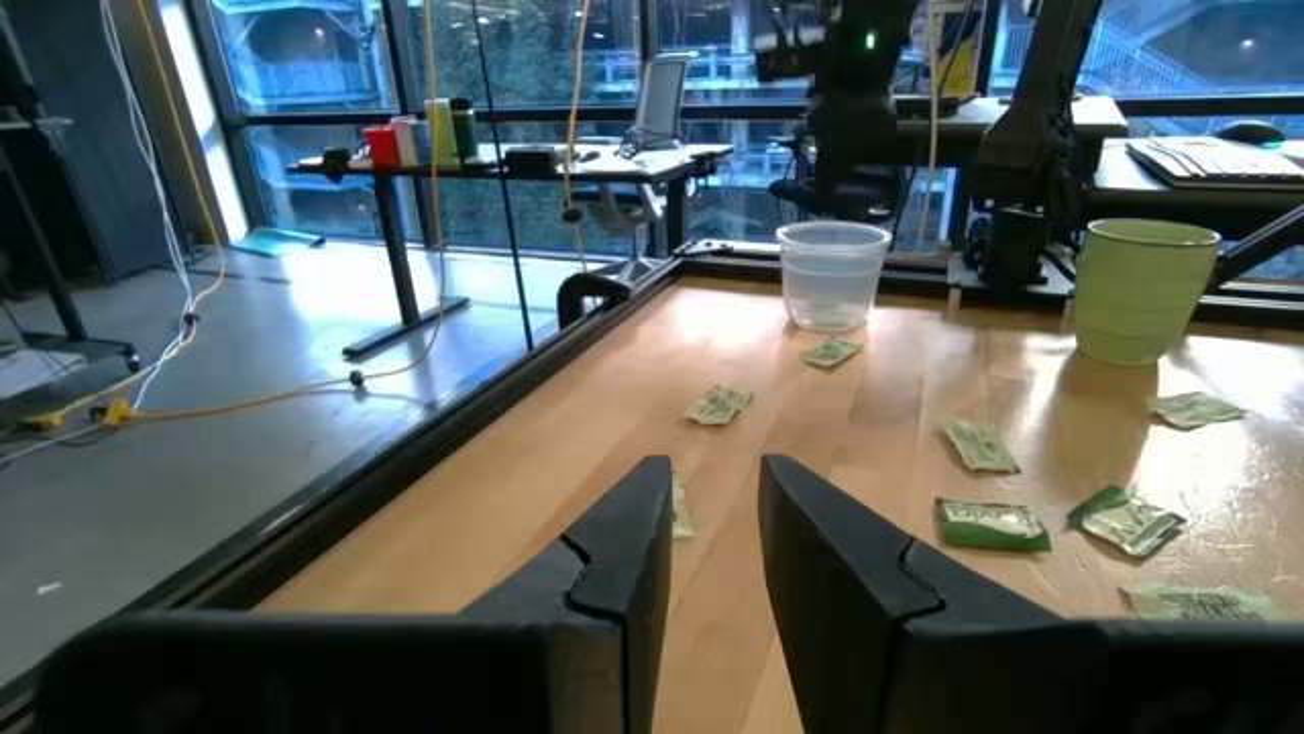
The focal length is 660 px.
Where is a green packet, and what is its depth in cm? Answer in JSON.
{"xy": [981, 522], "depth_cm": 35.8}
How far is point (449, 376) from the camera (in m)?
2.742
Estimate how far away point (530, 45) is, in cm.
323.8
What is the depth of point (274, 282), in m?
4.034
